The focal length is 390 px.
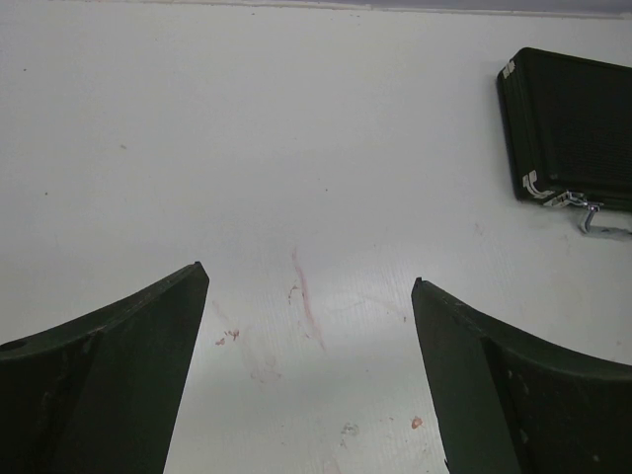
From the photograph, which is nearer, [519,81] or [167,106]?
[167,106]

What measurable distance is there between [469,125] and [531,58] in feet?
0.38

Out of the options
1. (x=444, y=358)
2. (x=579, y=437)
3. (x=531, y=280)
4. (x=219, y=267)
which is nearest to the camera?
(x=579, y=437)

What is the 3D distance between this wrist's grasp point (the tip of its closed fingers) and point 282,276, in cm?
26.8

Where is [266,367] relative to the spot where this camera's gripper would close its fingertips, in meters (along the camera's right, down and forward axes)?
(-0.046, 0.107, 0.235)

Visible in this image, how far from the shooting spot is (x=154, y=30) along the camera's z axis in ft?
1.53

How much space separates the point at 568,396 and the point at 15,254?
44.6 centimetres

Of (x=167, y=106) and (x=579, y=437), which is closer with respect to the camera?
(x=579, y=437)

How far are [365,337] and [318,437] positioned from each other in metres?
0.11

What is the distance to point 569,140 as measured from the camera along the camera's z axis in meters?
0.48

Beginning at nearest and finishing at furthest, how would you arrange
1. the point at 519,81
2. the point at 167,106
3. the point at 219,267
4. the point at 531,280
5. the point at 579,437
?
the point at 579,437, the point at 219,267, the point at 167,106, the point at 531,280, the point at 519,81

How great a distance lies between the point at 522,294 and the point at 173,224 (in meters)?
0.42

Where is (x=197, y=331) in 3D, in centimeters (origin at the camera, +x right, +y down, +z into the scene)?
(-4.6, 3.4, 14.5)

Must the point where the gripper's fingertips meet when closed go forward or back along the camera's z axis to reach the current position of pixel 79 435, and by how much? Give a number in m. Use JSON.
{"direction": "back", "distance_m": 0.077}

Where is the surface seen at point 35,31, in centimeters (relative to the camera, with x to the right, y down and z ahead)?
(-32.1, -23.9, 43.4)

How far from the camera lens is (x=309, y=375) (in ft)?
1.28

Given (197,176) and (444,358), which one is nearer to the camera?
(444,358)

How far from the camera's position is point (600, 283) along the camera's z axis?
1.660ft

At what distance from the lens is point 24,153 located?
0.39 metres

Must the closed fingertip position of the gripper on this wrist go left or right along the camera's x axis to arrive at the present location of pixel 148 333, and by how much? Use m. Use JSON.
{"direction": "left", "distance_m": 0.039}

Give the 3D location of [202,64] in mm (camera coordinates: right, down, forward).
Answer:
(-141, -216, 468)

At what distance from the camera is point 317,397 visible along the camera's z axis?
386 mm

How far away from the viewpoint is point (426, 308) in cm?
13.2

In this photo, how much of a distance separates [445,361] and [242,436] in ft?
1.01

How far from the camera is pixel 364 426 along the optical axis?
1.273 feet

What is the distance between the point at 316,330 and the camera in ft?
1.33

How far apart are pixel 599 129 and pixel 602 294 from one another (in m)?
0.22
